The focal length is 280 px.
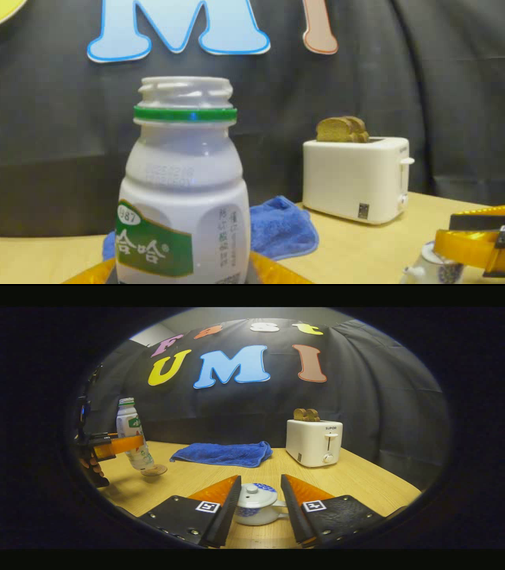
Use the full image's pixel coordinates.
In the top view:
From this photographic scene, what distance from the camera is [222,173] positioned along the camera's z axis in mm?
95

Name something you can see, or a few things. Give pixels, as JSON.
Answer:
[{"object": "teapot", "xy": [428, 282]}, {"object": "uncapped white water bottle", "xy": [182, 226]}]

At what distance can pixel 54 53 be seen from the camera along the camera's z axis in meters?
0.391

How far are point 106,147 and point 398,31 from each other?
35.71 inches

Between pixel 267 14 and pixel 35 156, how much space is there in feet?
1.969

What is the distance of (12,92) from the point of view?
1.183 feet

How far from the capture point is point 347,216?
1.636 ft

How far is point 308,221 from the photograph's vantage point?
448 mm

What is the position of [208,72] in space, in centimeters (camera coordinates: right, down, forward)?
(-8.2, -15.6, 52.0)

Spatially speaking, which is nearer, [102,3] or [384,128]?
[102,3]

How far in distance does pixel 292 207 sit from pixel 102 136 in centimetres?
38.0

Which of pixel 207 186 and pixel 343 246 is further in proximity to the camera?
pixel 343 246

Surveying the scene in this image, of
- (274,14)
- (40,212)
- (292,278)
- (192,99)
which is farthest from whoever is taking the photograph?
(274,14)

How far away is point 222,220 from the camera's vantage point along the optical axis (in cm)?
9.4

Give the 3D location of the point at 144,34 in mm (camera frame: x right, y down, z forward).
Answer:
(-196, -239, 464)

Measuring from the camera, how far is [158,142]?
0.291ft

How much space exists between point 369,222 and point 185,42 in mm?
517

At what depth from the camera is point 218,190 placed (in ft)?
0.309
